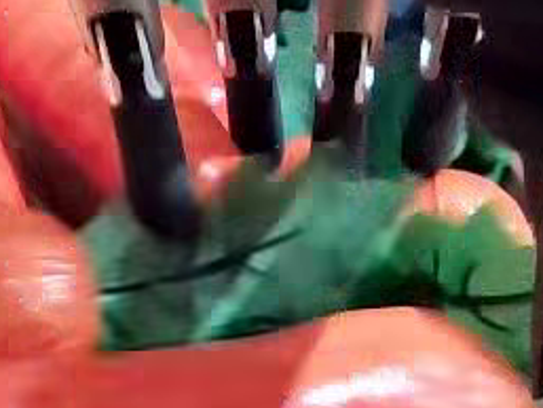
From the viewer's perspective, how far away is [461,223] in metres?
0.14

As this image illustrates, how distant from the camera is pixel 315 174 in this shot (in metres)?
0.16

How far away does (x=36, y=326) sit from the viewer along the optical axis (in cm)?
10.3

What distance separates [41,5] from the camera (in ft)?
0.63

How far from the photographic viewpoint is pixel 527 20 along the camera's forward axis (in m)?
0.05

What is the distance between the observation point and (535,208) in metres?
0.07

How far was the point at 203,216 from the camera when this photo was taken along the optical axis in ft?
0.51

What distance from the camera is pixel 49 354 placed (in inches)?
3.91

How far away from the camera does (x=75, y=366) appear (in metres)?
0.10
